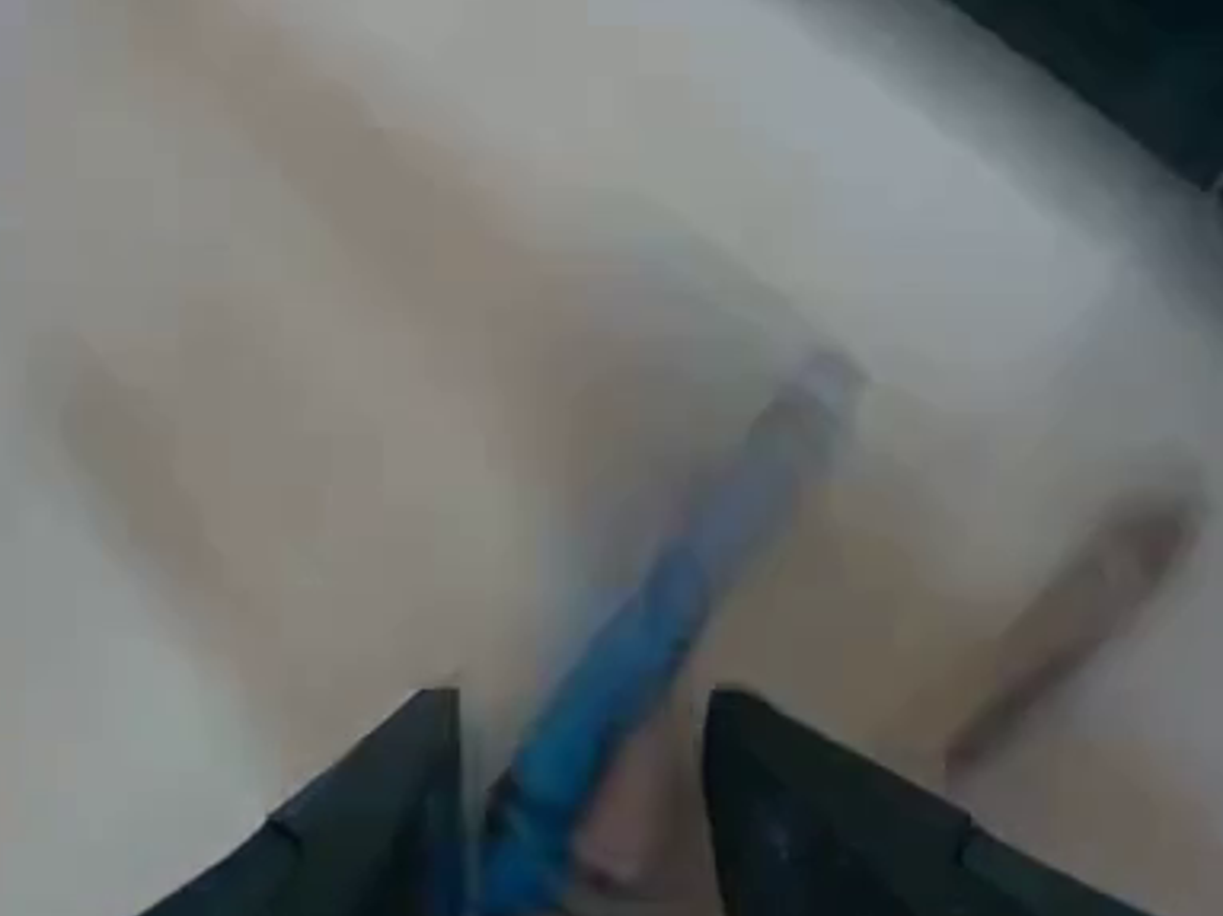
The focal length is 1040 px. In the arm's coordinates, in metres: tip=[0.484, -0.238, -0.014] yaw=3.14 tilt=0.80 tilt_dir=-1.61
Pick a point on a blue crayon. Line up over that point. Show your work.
Blue crayon: at (653, 643)
Spot straight below the gripper: (590, 738)
Offset right in the picture ~ 0.005 m
Offset up in the picture ~ 0.006 m
Picture right, in the arm's axes = (cos(yaw), sin(yaw)) = (cos(3.14), sin(3.14)) = (-1.000, 0.002)
Picture up, in the arm's axes = (-sin(yaw), cos(yaw)) = (-0.002, -1.000)
Move = offset right * picture right + offset up * picture up = 0.005 * (-1.000, 0.002) + 0.006 * (-0.002, -1.000) = (-0.005, -0.006) m
New position = tip + move = (0.484, -0.238) + (-0.005, -0.006) = (0.479, -0.244) m
Length of the move = sqrt((-0.005)**2 + (-0.006)**2) = 0.008 m
Already lined up (within 0.02 m)? 0.008 < 0.02, so yes
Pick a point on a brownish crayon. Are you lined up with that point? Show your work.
Brownish crayon: at (1080, 623)
Spot straight below the gripper: (590, 738)
Offset right in the picture ~ 0.049 m
Offset up in the picture ~ 0.009 m
Picture right, in the arm's axes = (cos(yaw), sin(yaw)) = (cos(3.14), sin(3.14)) = (-1.000, 0.002)
Picture up, in the arm's axes = (-sin(yaw), cos(yaw)) = (-0.002, -1.000)
Move = offset right * picture right + offset up * picture up = 0.049 * (-1.000, 0.002) + 0.009 * (-0.002, -1.000) = (-0.049, -0.009) m
New position = tip + move = (0.484, -0.238) + (-0.049, -0.009) = (0.435, -0.247) m
Length of the move = sqrt((-0.049)**2 + (-0.009)**2) = 0.050 m
Lined up (within 0.02 m)? 0.050 >= 0.02, so no
